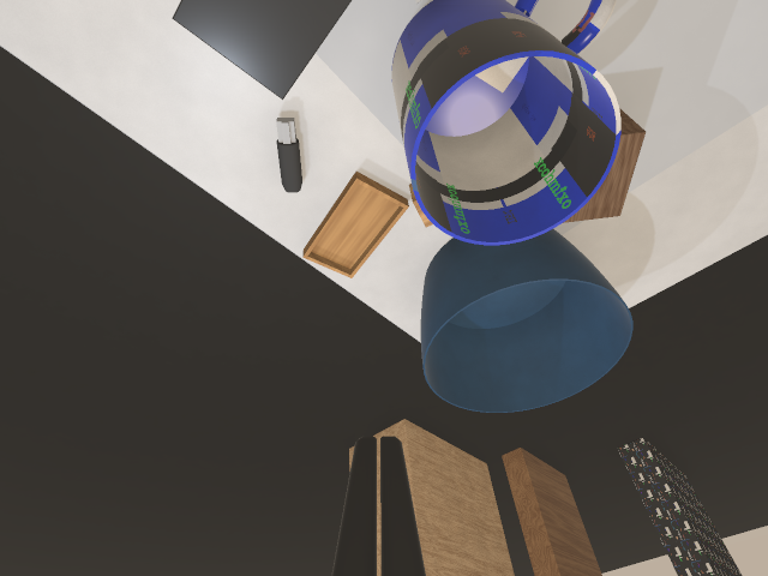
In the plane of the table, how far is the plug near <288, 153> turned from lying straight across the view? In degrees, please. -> approx. 88 degrees
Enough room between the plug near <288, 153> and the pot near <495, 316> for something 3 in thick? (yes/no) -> yes
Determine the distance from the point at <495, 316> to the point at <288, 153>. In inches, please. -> approx. 10 in
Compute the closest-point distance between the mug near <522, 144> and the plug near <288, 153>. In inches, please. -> approx. 3 in
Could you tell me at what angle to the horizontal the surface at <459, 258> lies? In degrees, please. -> approx. 80 degrees
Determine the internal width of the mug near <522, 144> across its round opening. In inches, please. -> approx. 4 in
